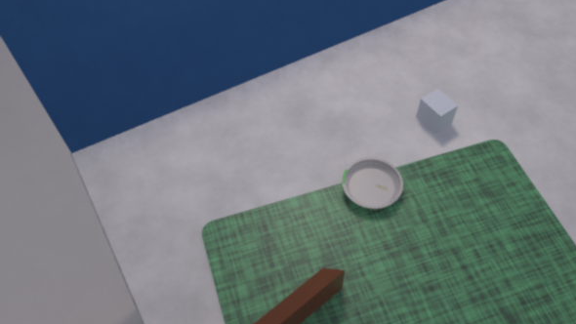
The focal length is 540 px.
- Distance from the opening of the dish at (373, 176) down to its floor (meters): 0.009 metres
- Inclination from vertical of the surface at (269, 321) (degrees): 34°
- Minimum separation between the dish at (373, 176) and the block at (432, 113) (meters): 0.078 metres
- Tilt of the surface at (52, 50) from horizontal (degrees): 90°
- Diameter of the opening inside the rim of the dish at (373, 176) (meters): 0.060 metres
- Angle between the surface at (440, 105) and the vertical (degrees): 90°
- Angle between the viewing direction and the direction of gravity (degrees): 36°
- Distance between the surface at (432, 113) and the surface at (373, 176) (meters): 0.104 metres
